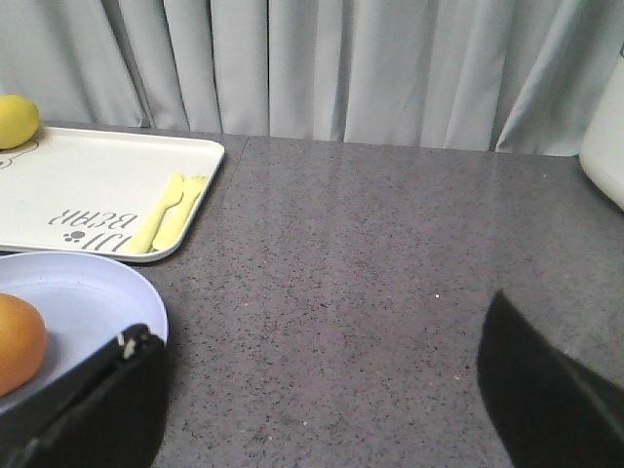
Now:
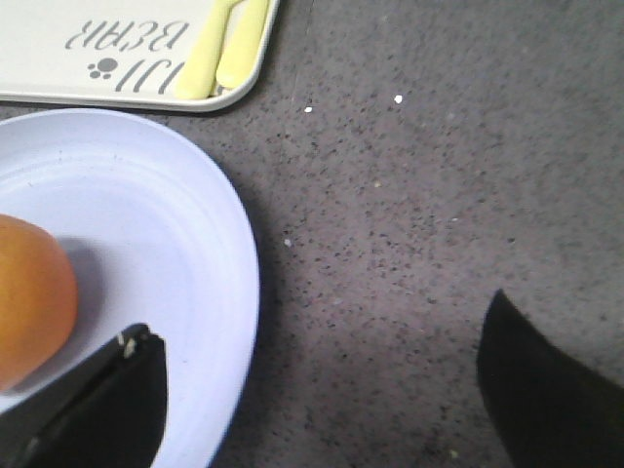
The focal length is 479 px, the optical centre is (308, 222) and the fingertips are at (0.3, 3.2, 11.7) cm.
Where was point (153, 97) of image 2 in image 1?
[108, 252]
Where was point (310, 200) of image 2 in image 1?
[204, 312]
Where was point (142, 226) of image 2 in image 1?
[91, 322]
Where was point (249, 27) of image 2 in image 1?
[177, 220]
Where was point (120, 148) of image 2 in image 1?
[84, 276]
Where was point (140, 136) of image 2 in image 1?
[100, 267]
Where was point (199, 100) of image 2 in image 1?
[139, 254]
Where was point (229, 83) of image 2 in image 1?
[160, 247]
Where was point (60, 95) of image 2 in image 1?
[43, 247]
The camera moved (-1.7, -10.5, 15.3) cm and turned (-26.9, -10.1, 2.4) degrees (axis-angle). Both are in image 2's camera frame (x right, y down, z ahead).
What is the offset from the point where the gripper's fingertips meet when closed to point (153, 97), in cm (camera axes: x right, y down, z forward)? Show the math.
In image 1: (108, 252)
Lens distortion: small
Without the rotation = (108, 252) rotated by (26.9, 10.1, -2.4) degrees = (187, 27)
Disparity in y = 27 - 97 = -70 px
Pixels from centre = 27 - 222 = -195 px
Depth = (focal length · move down - pixels from centre · move ahead) / disparity = (479 · (-10.5) - (-195) · 15.3) / (-70) = (-5029.5 - (-2983.5)) / (-70) = -2046 / (-70) = 29.2 cm
Right of the camera = (x - centre x) · depth / focal length = (153 - 308) · 29.2 / 479 = -9.4 cm
Down from the camera = (y - centre y) · depth / focal length = (97 - 222) · 29.2 / 479 = -7.6 cm
Offset = (right, down, depth) - fingertips = (-9.4, -7.6, 29.2) - (0.3, 3.2, 11.7) = (-9.7, -10.8, 17.5) cm
Between the fingers? no
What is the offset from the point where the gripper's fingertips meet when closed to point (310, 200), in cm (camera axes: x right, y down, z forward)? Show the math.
In image 1: (204, 312)
Lens distortion: small
Without the rotation = (204, 312) rotated by (26.9, 10.1, -2.4) degrees = (289, 85)
Disparity in y = 85 - 200 = -115 px
Pixels from centre = 85 - 222 = -137 px
Depth = (focal length · move down - pixels from centre · move ahead) / disparity = (479 · (-10.5) - (-137) · 15.3) / (-115) = (-5029.5 - (-2096.1)) / (-115) = -2933.4 / (-115) = 25.5 cm
Right of the camera = (x - centre x) · depth / focal length = (310 - 308) · 25.5 / 479 = 0.1 cm
Down from the camera = (y - centre y) · depth / focal length = (200 - 222) · 25.5 / 479 = -1.2 cm
Offset = (right, down, depth) - fingertips = (0.1, -1.2, 25.5) - (0.3, 3.2, 11.7) = (-0.2, -4.4, 13.8) cm
Between the fingers? no
